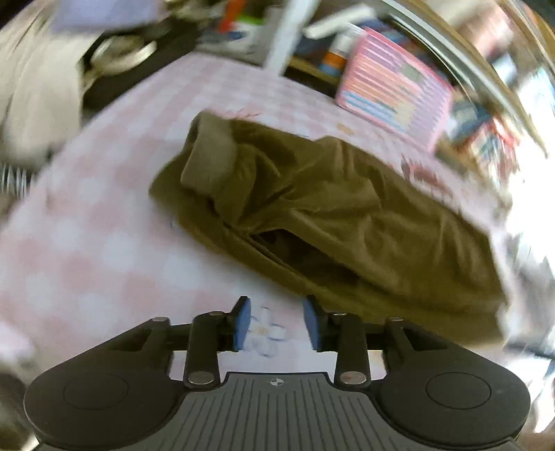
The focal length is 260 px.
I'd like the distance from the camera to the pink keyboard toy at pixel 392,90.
0.484 m
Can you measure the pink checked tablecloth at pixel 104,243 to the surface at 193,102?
0.239 m
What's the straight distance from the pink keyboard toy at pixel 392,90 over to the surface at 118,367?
0.648 m
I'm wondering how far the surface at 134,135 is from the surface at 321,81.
0.478 m
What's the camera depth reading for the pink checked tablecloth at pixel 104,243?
0.158 m
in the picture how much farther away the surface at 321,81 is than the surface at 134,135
0.304 m
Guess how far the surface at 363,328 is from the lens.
0.087 m
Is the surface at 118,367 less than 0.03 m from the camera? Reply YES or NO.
NO
